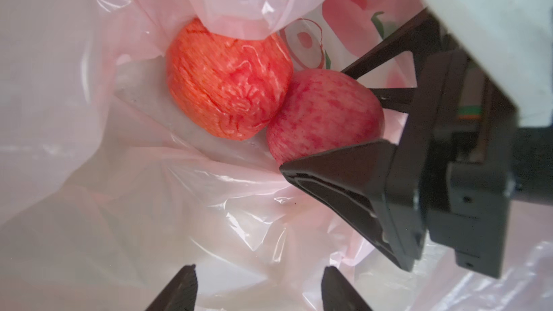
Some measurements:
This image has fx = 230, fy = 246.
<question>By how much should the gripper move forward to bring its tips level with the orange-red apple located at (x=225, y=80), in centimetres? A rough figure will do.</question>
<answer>5 cm</answer>
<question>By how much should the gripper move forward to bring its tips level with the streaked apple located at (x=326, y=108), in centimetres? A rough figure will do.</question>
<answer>6 cm</answer>
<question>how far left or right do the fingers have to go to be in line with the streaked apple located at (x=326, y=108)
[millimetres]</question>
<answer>35 mm to the right</answer>
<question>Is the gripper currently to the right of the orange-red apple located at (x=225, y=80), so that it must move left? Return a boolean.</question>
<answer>True</answer>
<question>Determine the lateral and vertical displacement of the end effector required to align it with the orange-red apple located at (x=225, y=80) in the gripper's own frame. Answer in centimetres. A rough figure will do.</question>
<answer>2 cm to the left, 6 cm up</answer>
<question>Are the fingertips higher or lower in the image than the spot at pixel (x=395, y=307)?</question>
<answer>Higher</answer>
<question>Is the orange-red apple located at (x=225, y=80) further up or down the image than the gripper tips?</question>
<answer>Up</answer>
